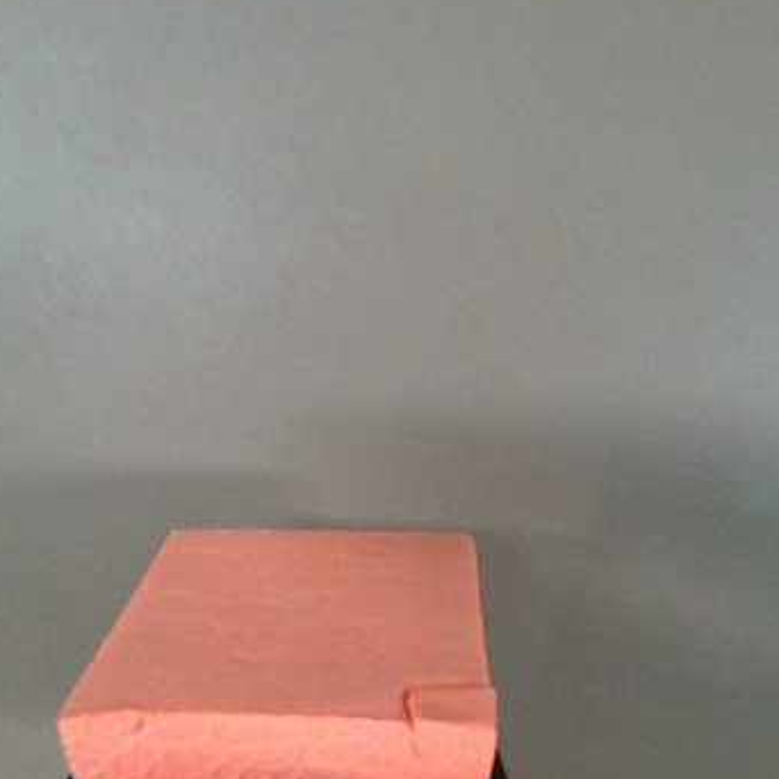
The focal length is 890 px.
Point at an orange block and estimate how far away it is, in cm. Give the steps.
Location: (281, 718)
Opposite edges: (69, 760), (490, 760)
Size in the image = 490 − 69 = 421 px
True size ≈ 5.8 cm
Distance from the camera = focal length × true size / size in the image = 890 × 5.8 / 421 = 12.3 cm
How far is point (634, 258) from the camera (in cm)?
22.8
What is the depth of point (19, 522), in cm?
24.2
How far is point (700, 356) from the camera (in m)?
0.23
